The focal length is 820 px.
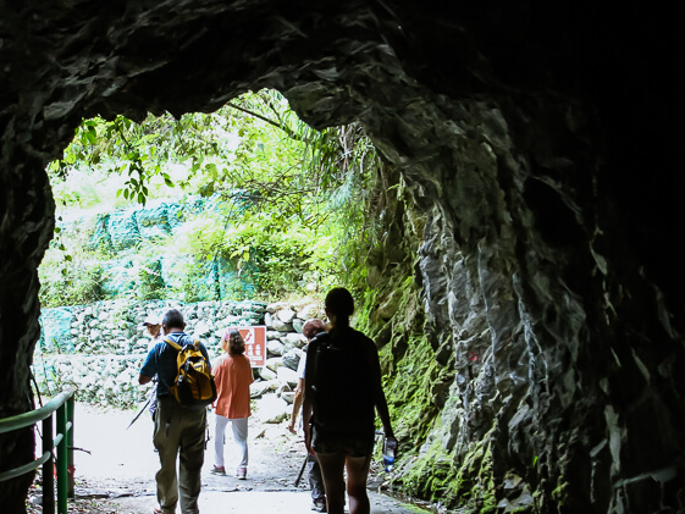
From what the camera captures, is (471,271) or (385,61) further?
(471,271)

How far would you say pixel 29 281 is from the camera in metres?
5.96

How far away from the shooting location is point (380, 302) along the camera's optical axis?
1238cm

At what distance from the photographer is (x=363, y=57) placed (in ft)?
22.1

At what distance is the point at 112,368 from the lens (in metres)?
21.0

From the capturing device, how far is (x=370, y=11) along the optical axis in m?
6.02

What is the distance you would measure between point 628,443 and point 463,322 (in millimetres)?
3235

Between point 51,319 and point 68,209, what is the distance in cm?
497

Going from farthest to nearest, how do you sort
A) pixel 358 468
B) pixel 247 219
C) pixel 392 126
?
1. pixel 247 219
2. pixel 392 126
3. pixel 358 468

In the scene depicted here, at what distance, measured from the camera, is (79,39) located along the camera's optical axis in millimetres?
5193

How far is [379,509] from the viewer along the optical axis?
8017 mm

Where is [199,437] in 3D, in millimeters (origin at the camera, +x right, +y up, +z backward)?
(-1212, -1540, -6875)

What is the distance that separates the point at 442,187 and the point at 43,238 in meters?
3.73

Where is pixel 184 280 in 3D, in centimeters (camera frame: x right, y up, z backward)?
(-424, -61, -2194)

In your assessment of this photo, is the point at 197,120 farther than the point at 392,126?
Yes

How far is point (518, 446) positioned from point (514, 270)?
157 centimetres

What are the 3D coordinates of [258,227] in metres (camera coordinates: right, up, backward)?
(-1.75, 0.61, -17.12)

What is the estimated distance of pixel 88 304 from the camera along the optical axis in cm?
2251

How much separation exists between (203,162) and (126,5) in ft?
26.4

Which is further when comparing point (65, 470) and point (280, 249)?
point (280, 249)

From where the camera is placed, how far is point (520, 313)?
7260 millimetres

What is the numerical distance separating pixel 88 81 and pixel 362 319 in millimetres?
7578

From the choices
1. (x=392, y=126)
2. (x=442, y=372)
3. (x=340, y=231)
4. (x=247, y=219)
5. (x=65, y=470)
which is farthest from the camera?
(x=247, y=219)
